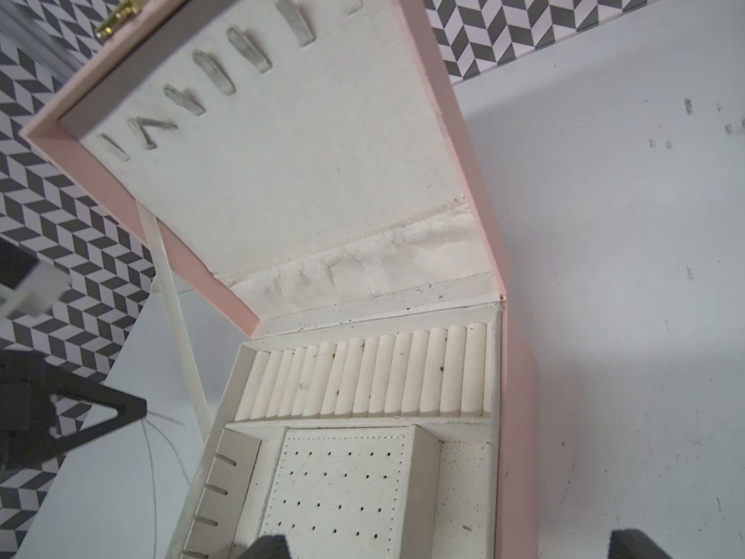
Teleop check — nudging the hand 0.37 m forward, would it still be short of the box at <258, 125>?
no
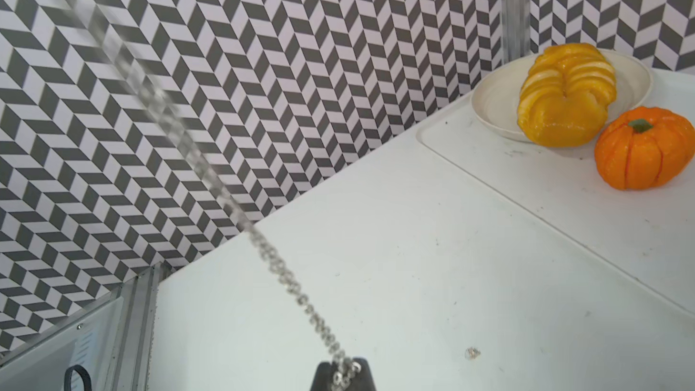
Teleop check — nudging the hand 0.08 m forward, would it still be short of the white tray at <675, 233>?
yes
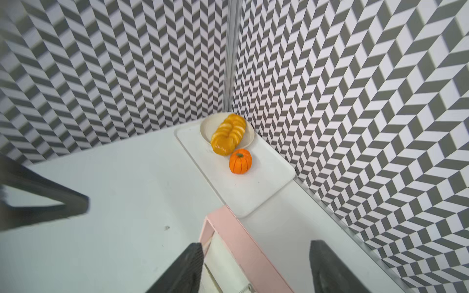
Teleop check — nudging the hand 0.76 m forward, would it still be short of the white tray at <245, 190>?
no
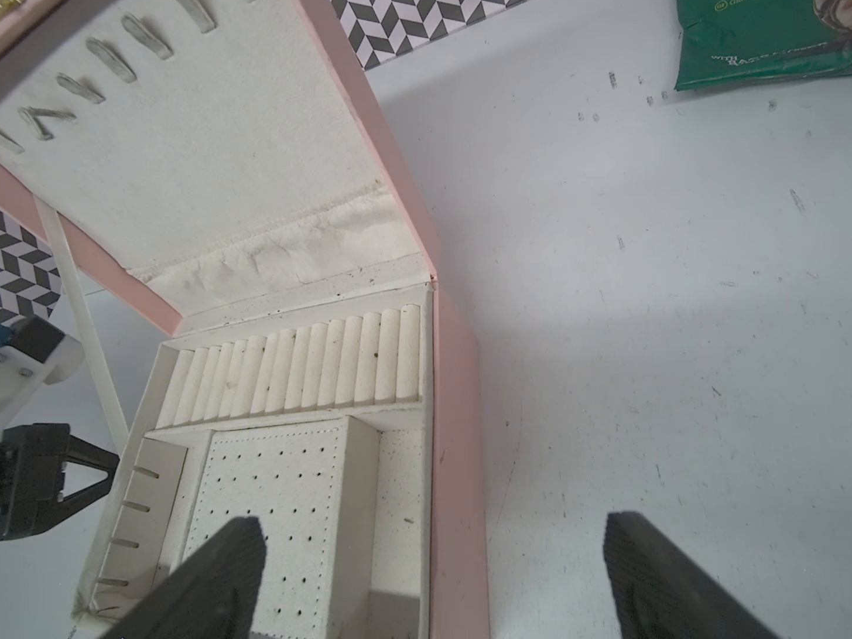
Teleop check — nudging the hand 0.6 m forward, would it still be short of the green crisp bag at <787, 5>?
no
